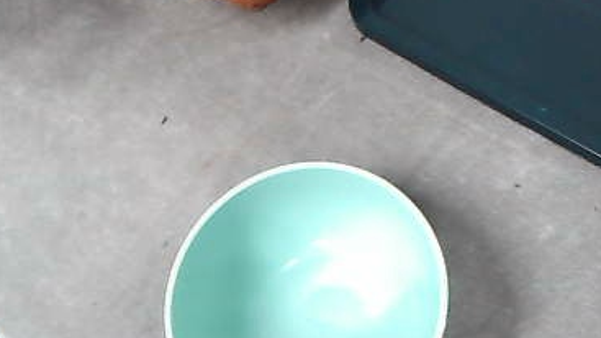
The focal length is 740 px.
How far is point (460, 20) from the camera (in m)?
0.383
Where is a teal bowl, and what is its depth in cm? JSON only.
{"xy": [311, 269], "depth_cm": 35.9}
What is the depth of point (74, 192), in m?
0.430
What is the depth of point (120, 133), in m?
0.435
